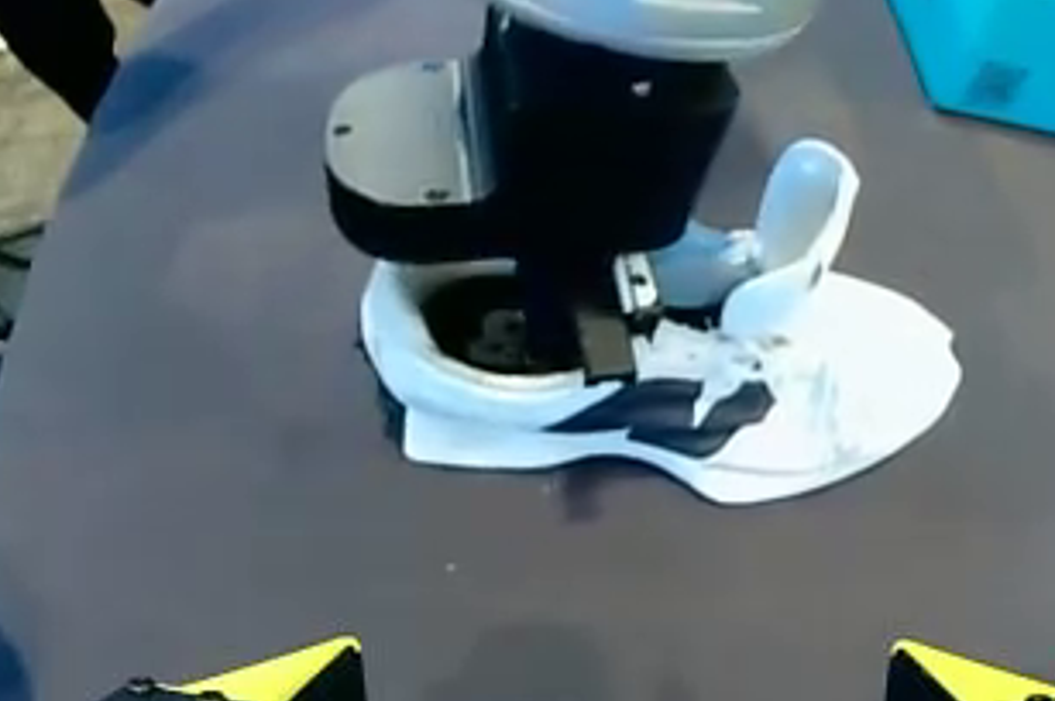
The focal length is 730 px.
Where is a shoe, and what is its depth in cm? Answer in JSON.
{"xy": [781, 396], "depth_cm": 32.8}
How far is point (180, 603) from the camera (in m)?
0.307
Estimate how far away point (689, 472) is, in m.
0.353
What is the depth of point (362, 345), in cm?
37.0
